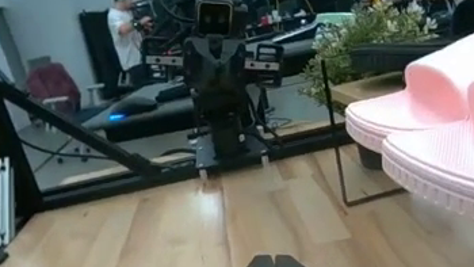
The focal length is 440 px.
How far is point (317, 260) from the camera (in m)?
0.449
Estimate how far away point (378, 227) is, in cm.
48.6
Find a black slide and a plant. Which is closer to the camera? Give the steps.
Black slide: pixel (377, 57), depth ≈ 43.5 cm
Plant: pixel (382, 23), depth ≈ 54.8 cm
Comparison: 43.5 < 54.8
Closer: black slide
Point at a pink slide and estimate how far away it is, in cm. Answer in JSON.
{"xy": [427, 105], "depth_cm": 25.9}
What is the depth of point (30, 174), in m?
0.760
